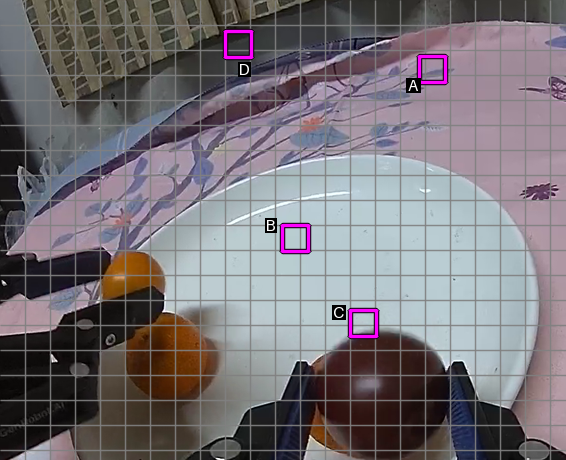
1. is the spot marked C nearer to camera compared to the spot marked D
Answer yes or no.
yes
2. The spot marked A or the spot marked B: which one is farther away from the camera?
the spot marked A
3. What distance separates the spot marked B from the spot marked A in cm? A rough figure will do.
around 34 cm
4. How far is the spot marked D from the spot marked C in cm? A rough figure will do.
around 105 cm
